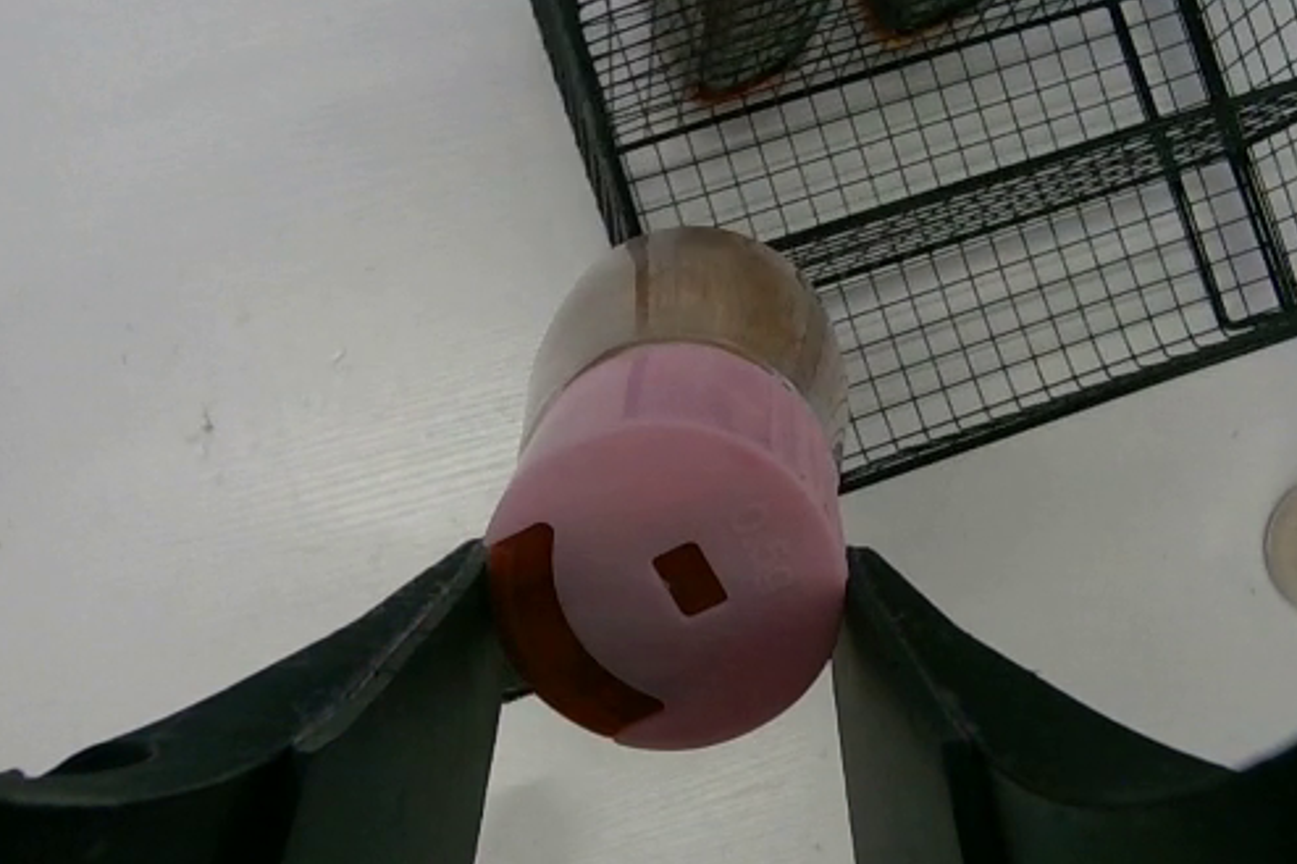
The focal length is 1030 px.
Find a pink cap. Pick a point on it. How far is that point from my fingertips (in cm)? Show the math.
Where the fingertips would meet: at (673, 561), depth: about 14.9 cm
Pink cap: at (665, 539), depth: about 12.8 cm
Ahead = object depth - fingertip depth = 12.8 - 14.9 = -2.1 cm
Right of the fingertips: about 0.0 cm
Down from the fingertips: about -0.5 cm
Total distance = sqrt(ahead^2 + right^2 + down^2) = sqrt((-2.1)^2 + 0.0^2 + (-0.5)^2) = 2.2 cm
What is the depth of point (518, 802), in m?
0.423
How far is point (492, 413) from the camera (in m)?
0.426
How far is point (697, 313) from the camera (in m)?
0.153
